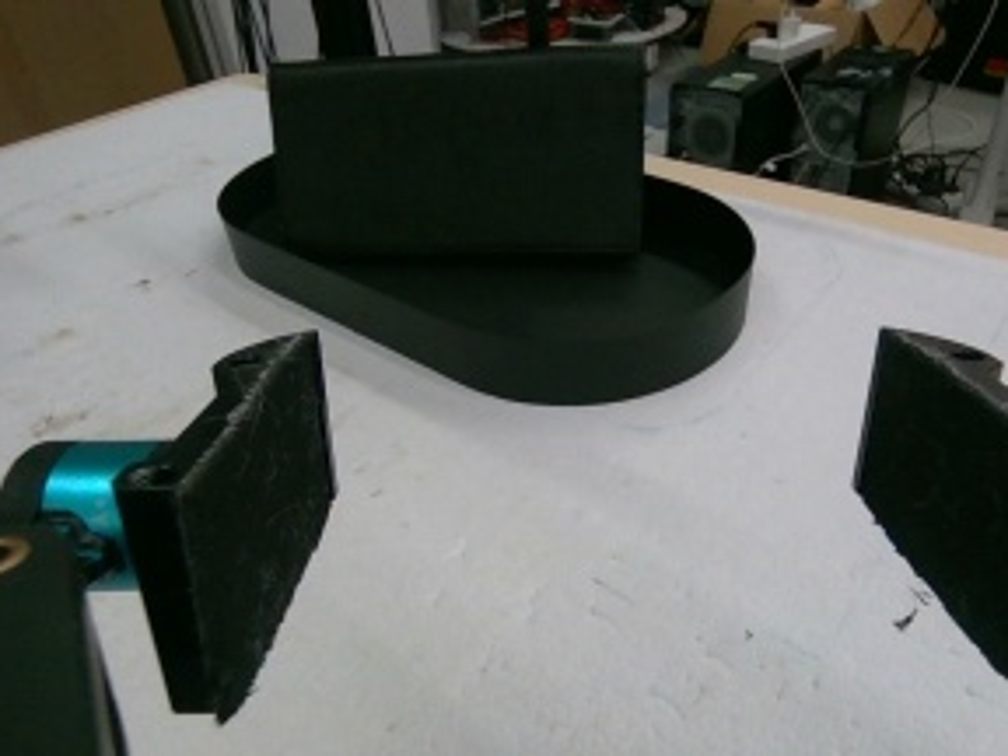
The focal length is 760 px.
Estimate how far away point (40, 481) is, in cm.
8.4
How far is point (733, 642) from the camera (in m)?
0.208
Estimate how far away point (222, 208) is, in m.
0.389
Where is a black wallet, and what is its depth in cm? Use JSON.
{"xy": [449, 152], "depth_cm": 36.5}
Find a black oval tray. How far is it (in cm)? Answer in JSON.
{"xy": [568, 313], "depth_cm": 34.3}
